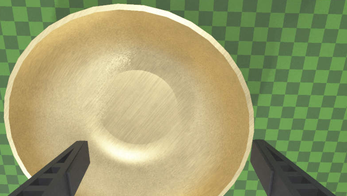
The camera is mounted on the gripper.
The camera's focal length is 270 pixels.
Query: Which object lies further away from the lens, the spot at pixel x=36, y=148 or the spot at pixel x=143, y=15?
[A] the spot at pixel x=36, y=148
[B] the spot at pixel x=143, y=15
Result: A
Query: Work out how far the spot at pixel x=125, y=92 is from the camera's viewpoint.
[A] 10 centimeters
[B] 43 centimeters
[C] 21 centimeters
Result: C
Query: In this picture, how far from the camera is the spot at pixel x=346, y=58?
[A] 37 centimeters
[B] 21 centimeters
Result: B
Query: What's the depth of the bowl near x=132, y=106 in this frame?
[A] 13 centimeters
[B] 22 centimeters
Result: B
Query: Estimate depth: the spot at pixel x=122, y=104.
[A] 83 centimeters
[B] 42 centimeters
[C] 22 centimeters
Result: C
Query: distance from camera to the spot at pixel x=277, y=61?
[A] 59 centimeters
[B] 21 centimeters
[C] 35 centimeters
Result: B
Query: what is distance of the spot at pixel x=333, y=86 to the camera
[A] 13 centimeters
[B] 36 centimeters
[C] 61 centimeters
[D] 22 centimeters
Result: D
